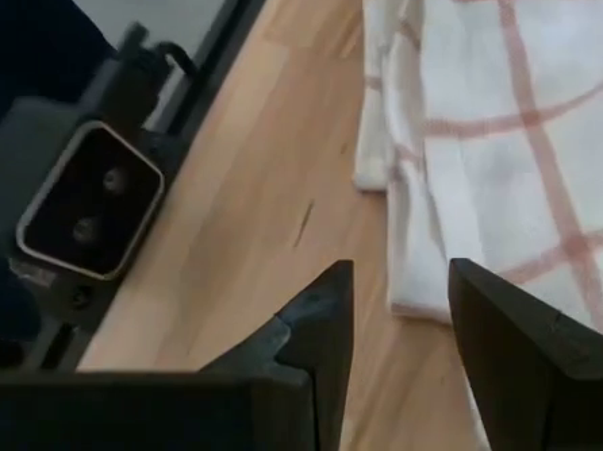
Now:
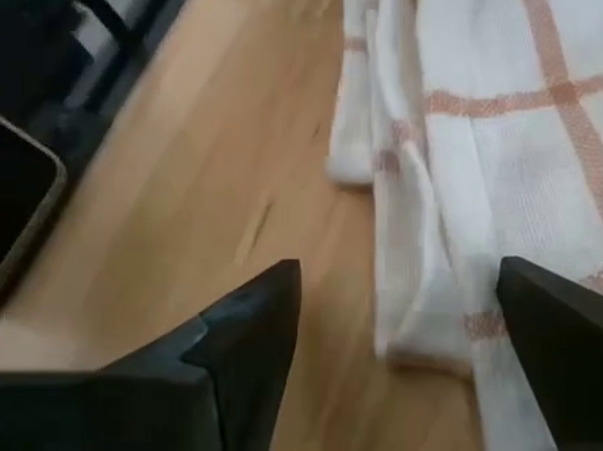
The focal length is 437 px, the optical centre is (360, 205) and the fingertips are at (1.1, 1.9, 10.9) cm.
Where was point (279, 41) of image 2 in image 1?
[314, 78]
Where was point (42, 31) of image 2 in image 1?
[148, 81]
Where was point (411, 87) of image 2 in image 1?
[415, 116]
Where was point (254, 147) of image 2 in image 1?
[298, 162]
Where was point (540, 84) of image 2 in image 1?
[513, 111]
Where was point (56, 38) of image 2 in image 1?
[156, 86]
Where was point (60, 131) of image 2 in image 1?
[156, 151]
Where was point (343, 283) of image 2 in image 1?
[365, 260]
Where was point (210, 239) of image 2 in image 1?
[268, 230]
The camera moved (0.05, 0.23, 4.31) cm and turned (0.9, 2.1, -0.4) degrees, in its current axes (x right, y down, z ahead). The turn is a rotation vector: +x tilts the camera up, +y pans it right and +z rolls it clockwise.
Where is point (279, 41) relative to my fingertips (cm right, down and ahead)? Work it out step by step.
In image 1: (314, 78)
Lens distortion: small
Without the rotation = (314, 78) rotated by (-0.9, -2.1, 0.4) degrees = (299, 84)
Shift in y = 84 − 41 = 43 px
Pixels from centre = 84 − 205 = -121 px
Depth = (focal length × move down − pixels from centre × move ahead) / shift = (437 × 0.23 − (-121) × 4.31) / 43 = (100.51 − (-521.51)) / 43 = 622.02 / 43 = 14.5 cm
Right of the camera = (x − centre x) × depth / focal length = (279 − 360) × 14.5 / 437 = -2.7 cm
Down from the camera = (y − centre y) × depth / focal length = (41 − 205) × 14.5 / 437 = -5.4 cm
From the fingertips = (right, down, depth) − fingertips = (-2.7, -5.4, 14.5) − (1.1, 1.9, 10.9) = (-3.8, -7.3, 3.6) cm
Between the fingers? no
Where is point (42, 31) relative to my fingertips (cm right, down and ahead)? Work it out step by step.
In image 1: (148, 81)
Lens distortion: small
Without the rotation = (148, 81) rotated by (-0.9, -2.1, 0.4) degrees = (130, 85)
Shift in x = 130 − 42 = 88 px
Pixels from centre = 130 − 360 = -230 px
Depth = (focal length × move right − pixels from centre × move ahead) / shift = (437 × 0.05 − (-230) × 4.31) / 88 = (21.85 − (-991.3)) / 88 = 1013.15 / 88 = 11.5 cm
Right of the camera ≈ -8.5 cm
Down from the camera ≈ -4.7 cm
From the fingertips = (right, down, depth) − fingertips = (-8.5, -4.7, 11.5) − (1.1, 1.9, 10.9) = (-9.6, -6.6, 0.6) cm
Between the fingers? no
